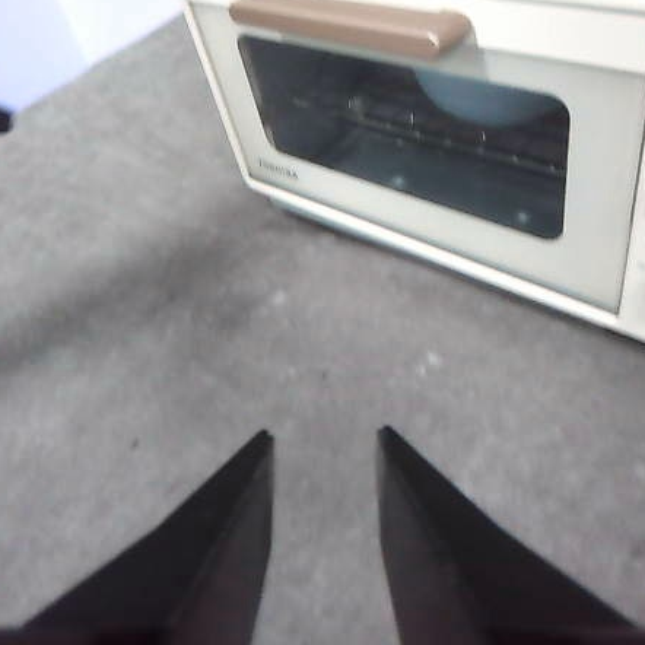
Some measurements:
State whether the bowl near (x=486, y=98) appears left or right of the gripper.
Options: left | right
right
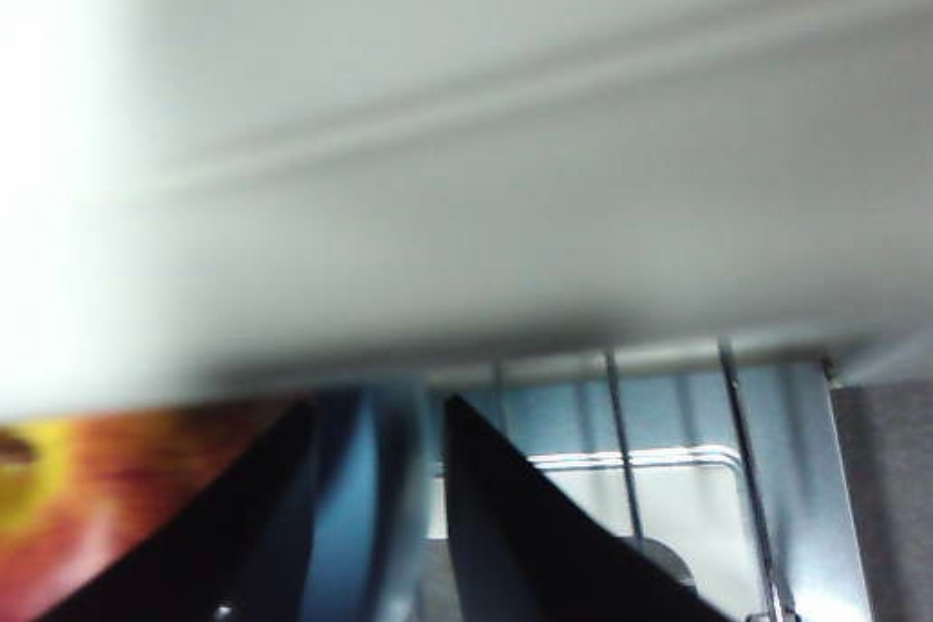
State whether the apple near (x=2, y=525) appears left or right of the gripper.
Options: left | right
left
